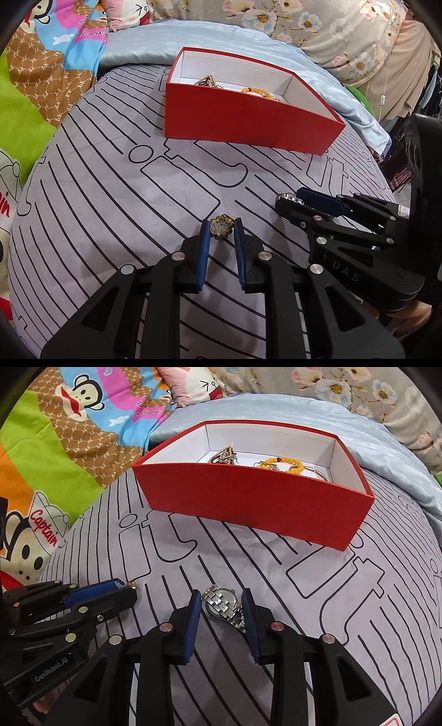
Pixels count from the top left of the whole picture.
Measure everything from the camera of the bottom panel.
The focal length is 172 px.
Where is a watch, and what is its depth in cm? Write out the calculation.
Location: (225, 606)
Edges: (221, 619), (235, 594)
Apparent span = sqrt((235 - 221)^2 + (619 - 594)^2) = 29 px
True span: about 2.1 cm
Distance from the camera = focal length * true span / apparent span = 172 * 2.1 / 29 = 12.5 cm
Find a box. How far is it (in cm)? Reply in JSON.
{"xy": [248, 505], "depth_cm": 14.1}
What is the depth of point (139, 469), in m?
0.15
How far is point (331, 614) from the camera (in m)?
0.11
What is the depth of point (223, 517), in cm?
16.7
